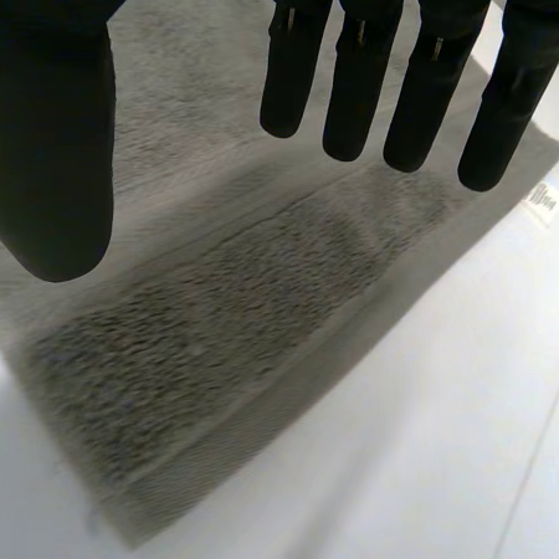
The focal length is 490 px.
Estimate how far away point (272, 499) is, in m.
0.160
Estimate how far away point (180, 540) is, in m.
0.143
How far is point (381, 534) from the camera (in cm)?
17.0
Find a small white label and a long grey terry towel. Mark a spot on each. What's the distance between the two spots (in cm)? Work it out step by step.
Small white label: at (543, 201), depth ≈ 33.6 cm
Long grey terry towel: at (263, 257), depth ≈ 20.6 cm
Gap across the image ≈ 19.0 cm
Depth gap = 33.6 − 20.6 = 13.0 cm
Distance = √(gap across the image² + depth gap²) = √(19.0² + 13.0²) = 23.0 cm
